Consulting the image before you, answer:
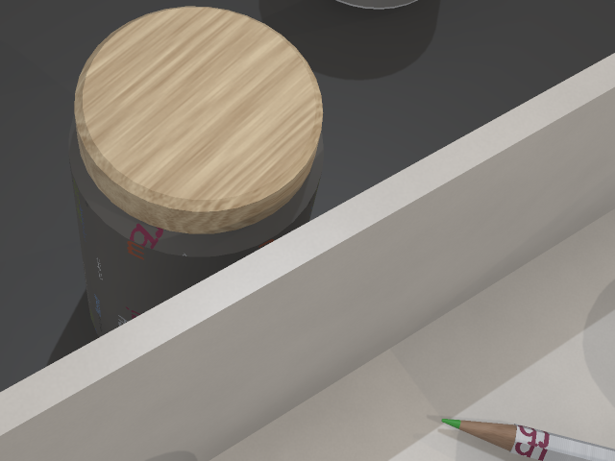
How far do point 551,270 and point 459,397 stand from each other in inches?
2.36

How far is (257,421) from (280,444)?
14mm

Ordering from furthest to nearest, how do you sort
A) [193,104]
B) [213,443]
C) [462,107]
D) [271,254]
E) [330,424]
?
[462,107], [330,424], [213,443], [193,104], [271,254]

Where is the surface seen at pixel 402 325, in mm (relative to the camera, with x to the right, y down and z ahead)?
(30, 30, 350)

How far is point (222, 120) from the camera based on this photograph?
0.870 ft

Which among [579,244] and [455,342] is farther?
[579,244]

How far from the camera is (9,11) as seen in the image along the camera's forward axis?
417 mm

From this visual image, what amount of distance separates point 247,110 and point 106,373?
7.5cm

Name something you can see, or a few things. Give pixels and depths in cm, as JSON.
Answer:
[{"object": "jar", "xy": [187, 154], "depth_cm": 26.0}]

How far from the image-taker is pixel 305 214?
0.933 ft

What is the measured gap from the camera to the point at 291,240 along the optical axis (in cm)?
24.9

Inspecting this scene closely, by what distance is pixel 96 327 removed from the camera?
34.9cm

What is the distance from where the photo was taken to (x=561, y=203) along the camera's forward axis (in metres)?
0.347

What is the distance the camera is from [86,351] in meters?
0.230

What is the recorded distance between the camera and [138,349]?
0.762 feet

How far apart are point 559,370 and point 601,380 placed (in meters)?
0.014

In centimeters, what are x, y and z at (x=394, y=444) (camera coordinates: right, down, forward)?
(2.8, 6.8, 35.1)
